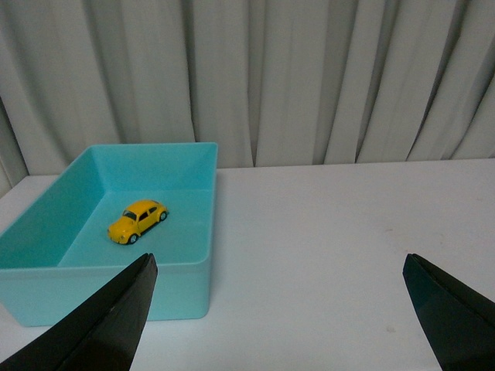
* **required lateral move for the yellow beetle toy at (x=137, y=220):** left
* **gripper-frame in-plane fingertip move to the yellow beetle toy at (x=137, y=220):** 17.0 cm left, 19.6 cm down
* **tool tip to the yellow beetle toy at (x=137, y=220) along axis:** 29.3 cm
